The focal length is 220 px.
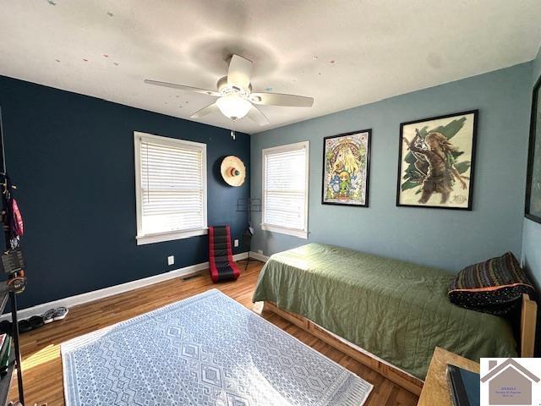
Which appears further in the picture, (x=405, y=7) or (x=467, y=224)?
(x=467, y=224)

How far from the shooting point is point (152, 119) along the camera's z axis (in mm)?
3104

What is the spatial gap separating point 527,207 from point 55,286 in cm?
456

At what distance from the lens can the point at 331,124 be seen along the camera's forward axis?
3.12 meters

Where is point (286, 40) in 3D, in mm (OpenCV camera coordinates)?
(112, -1163, 1560)

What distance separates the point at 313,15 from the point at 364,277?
2.05 m

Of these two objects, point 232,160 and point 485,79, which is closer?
point 485,79

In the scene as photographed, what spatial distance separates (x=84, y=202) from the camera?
8.61 feet

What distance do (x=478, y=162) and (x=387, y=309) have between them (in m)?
1.64

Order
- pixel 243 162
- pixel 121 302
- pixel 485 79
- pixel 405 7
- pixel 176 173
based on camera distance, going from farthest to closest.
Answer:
pixel 243 162 → pixel 176 173 → pixel 121 302 → pixel 485 79 → pixel 405 7

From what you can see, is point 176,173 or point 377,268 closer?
point 377,268

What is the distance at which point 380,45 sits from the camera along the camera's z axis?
161 centimetres

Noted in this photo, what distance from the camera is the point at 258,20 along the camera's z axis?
138 cm

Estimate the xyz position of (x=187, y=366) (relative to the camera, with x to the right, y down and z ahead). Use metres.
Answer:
(-0.66, 1.29, 1.72)

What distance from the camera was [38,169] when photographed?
233 cm

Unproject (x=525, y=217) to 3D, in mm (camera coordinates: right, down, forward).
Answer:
(2061, 120, 1765)

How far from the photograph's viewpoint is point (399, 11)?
1.30m

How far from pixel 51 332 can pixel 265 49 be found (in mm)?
3253

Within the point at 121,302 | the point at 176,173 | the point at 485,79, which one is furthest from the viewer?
the point at 176,173

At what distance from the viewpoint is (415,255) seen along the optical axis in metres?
2.44

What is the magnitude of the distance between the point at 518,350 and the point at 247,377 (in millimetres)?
1718

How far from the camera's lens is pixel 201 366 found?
1726mm

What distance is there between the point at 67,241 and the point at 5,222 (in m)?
1.30
